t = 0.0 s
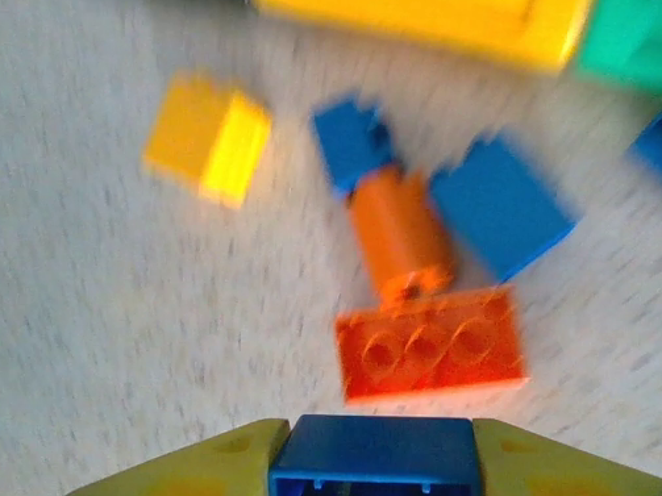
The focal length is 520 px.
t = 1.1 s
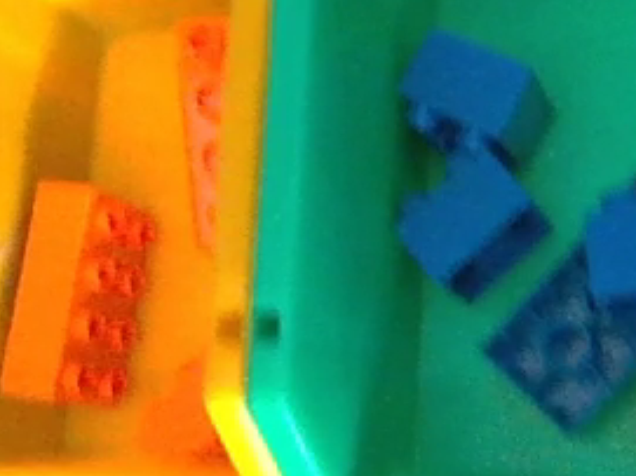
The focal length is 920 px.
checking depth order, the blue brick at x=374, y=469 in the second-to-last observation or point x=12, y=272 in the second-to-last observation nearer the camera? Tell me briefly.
The blue brick at x=374, y=469 in the second-to-last observation is nearer.

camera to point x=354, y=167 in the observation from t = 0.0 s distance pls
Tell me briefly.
Depth: 18.0 centimeters.

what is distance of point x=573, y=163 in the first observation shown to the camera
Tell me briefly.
18.4 centimeters.

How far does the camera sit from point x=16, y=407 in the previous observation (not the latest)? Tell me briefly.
I'd estimate 26.4 centimeters.

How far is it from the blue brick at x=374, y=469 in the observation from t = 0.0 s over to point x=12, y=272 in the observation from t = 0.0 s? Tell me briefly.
Estimated: 26.0 centimeters.

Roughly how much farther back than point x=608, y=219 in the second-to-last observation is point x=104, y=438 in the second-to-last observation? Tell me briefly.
Approximately 6.6 centimeters.

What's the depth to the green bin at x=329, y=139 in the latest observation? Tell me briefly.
21.1 centimeters from the camera.

